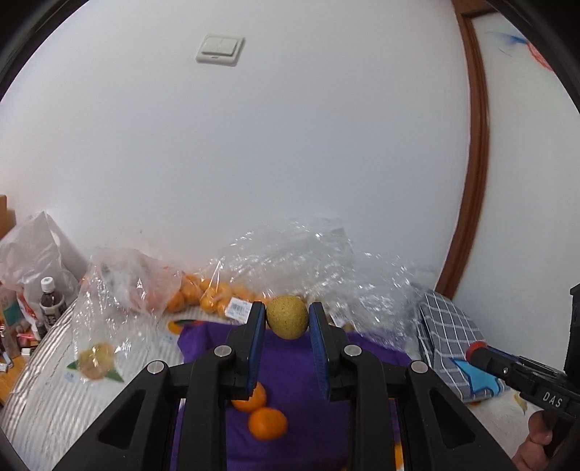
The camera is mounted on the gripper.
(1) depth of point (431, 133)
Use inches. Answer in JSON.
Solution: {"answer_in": 18.5}
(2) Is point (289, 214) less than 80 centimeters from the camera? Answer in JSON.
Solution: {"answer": true}
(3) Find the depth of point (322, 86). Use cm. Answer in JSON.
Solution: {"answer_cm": 38.4}
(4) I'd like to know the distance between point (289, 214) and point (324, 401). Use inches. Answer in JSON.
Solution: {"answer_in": 14.0}
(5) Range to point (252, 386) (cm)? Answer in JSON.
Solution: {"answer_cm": 6.9}
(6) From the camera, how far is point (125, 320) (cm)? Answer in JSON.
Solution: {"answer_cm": 23.7}
